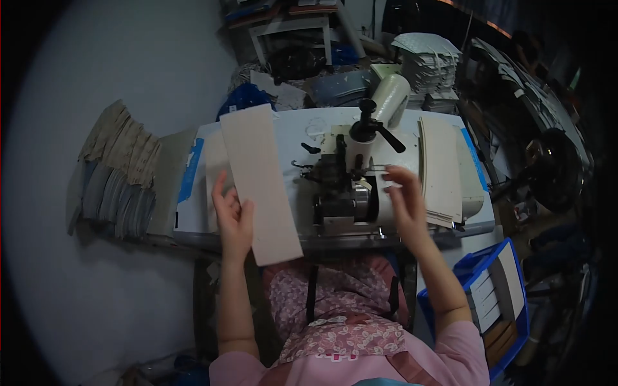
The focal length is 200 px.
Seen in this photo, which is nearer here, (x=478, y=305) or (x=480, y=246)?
(x=478, y=305)

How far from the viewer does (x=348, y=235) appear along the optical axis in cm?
51.0

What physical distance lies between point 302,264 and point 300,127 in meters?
0.525

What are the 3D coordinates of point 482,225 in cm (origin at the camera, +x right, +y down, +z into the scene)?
(61.1, 9.1, 46.9)

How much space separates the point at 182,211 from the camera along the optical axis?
2.039 ft

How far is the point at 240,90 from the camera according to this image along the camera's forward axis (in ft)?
5.038

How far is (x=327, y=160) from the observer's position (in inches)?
18.54

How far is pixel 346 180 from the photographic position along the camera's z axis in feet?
1.409

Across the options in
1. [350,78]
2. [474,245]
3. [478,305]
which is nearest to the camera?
[478,305]

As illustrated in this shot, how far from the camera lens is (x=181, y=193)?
64.1 cm

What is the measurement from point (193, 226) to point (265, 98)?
1.450 metres

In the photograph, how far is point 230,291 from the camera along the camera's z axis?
30.7 centimetres

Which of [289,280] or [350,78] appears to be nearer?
[289,280]

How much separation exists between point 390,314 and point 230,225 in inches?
19.24

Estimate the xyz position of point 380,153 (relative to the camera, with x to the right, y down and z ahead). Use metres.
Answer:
(0.296, -0.179, 0.723)

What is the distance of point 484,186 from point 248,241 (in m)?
0.795

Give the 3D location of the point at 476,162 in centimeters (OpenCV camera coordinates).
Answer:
(68.0, -14.5, 55.3)

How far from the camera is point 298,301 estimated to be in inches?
22.40

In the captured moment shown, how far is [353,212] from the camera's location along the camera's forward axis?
44.0 centimetres

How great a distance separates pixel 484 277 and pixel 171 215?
1147 mm

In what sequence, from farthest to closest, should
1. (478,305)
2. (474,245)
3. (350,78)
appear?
(350,78) > (474,245) > (478,305)

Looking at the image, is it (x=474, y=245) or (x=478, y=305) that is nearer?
(x=478, y=305)

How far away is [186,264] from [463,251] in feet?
4.500
